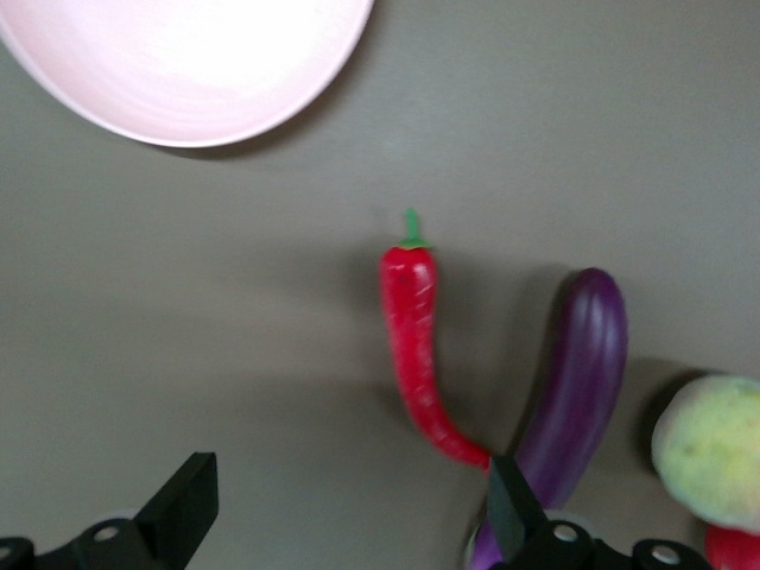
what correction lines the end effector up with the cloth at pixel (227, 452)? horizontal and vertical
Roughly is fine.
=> No cloth visible.
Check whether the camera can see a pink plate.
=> Yes.
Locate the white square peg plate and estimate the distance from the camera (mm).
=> Not in the image.
